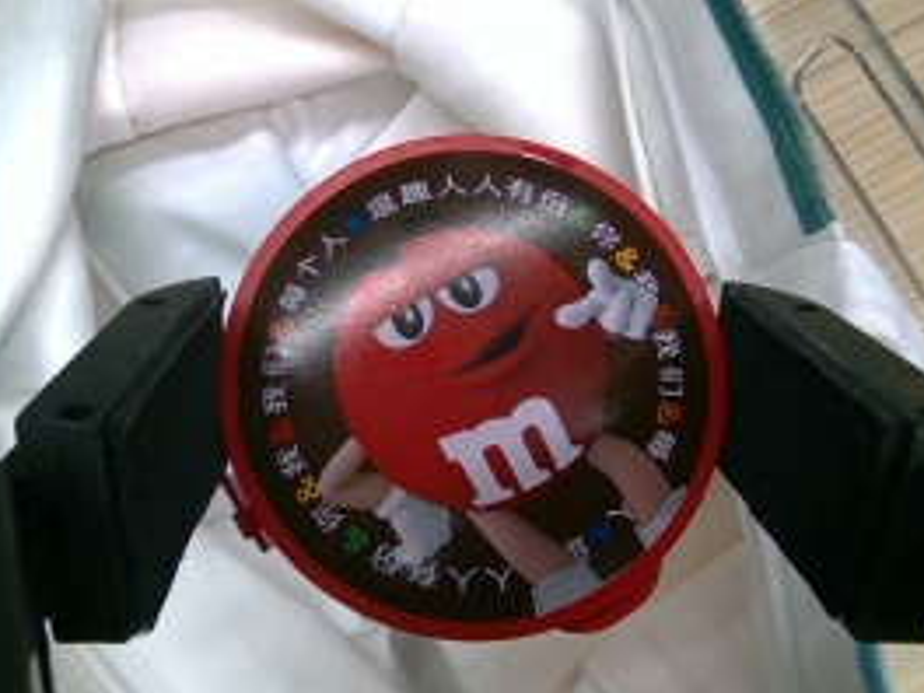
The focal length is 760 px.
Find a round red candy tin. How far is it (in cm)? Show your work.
Location: (474, 393)
Endpoints: (222, 388), (722, 388)
Size in the image = 722 - 222 = 500 px
Real size ≈ 6.4 cm
Distance from the camera = focal length × real size / size in the image = 760 × 6.4 / 500 = 9.7 cm
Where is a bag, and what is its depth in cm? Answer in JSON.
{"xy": [138, 71], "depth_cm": 23.7}
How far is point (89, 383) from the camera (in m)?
0.077
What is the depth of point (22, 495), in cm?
7.2
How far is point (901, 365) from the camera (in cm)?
8.2
